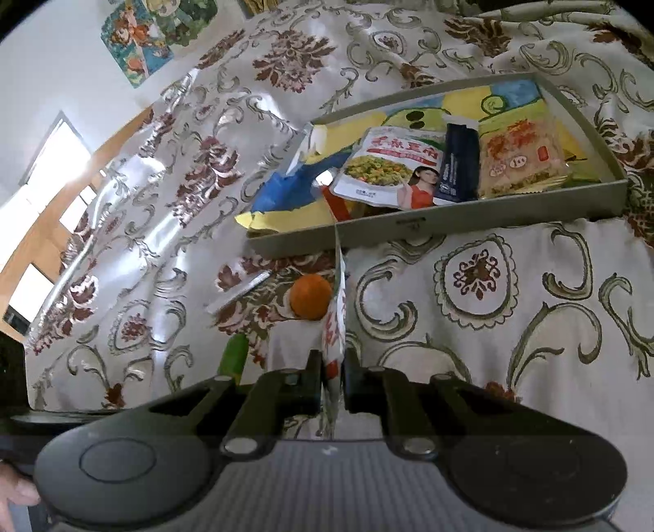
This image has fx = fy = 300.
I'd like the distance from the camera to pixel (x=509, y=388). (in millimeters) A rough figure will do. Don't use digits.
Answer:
One hundred forty-six millimetres.
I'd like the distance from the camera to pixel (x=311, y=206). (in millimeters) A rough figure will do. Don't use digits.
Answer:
Three hundred forty millimetres.
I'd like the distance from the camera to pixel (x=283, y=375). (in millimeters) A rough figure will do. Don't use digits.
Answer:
Ninety-three millimetres.
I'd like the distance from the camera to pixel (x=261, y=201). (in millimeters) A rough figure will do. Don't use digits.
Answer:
Three hundred thirty-one millimetres.
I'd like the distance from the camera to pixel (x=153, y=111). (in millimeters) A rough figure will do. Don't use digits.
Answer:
Six hundred fifty-three millimetres.
